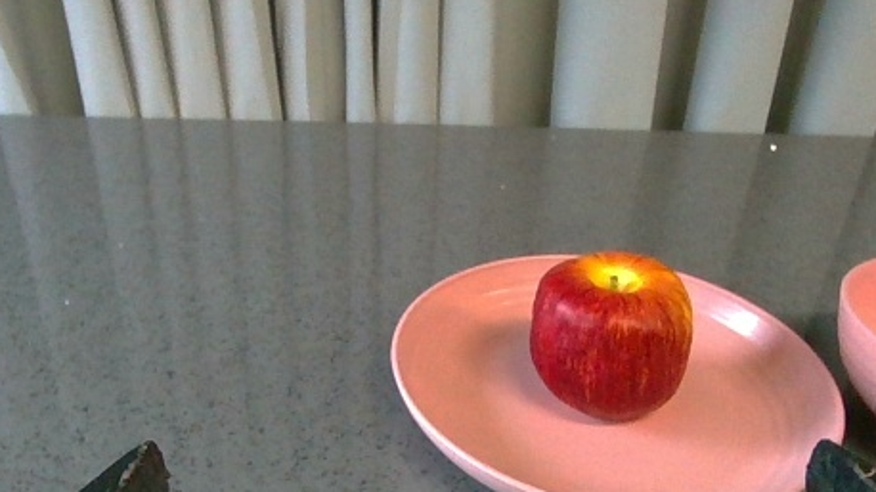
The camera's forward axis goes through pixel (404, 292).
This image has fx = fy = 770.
> Give the apple's coordinates in the camera frame, in cm, with axes x right, y down, z forward.
8.3, 1.6, 30.1
